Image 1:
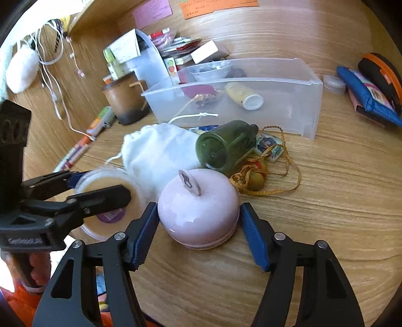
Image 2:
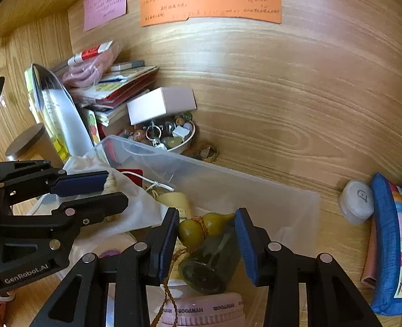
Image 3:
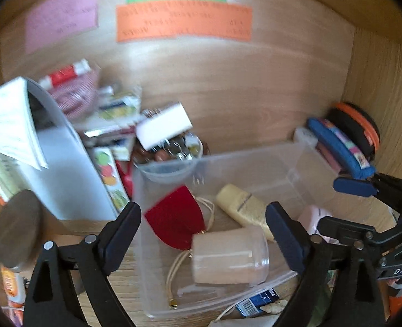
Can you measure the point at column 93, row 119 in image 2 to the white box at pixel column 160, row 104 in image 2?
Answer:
~10.4 centimetres
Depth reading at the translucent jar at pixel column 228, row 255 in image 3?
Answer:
That's 12.6 centimetres.
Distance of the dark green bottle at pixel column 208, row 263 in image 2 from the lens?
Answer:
Depth: 10.9 centimetres.
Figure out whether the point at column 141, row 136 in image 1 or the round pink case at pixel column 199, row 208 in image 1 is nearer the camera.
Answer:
Should be the round pink case at pixel column 199, row 208 in image 1.
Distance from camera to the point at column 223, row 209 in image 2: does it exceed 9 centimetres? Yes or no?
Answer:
yes
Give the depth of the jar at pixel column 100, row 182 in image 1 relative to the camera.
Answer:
Its depth is about 10.1 centimetres.
